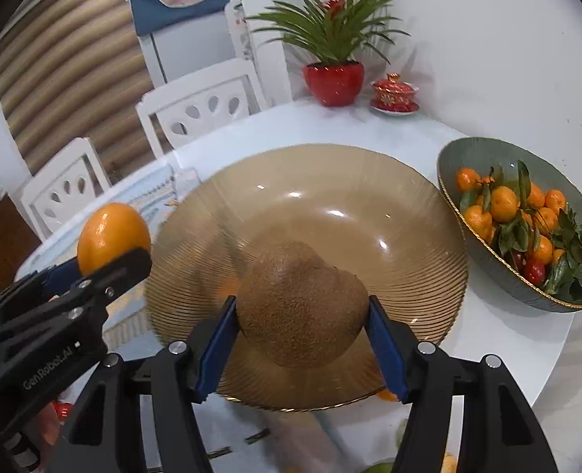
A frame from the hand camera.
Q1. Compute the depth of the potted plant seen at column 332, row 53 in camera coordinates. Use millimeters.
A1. I'd say 443 millimeters.

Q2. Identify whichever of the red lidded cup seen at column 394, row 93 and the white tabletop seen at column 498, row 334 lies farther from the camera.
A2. It's the red lidded cup.

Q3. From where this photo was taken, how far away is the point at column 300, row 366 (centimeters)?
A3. Close to 10.2 centimeters.

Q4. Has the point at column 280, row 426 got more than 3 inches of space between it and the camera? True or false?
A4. true

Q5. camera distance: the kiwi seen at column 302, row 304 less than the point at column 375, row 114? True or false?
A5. true

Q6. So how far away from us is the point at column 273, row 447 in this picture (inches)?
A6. Its depth is about 5.0 inches.

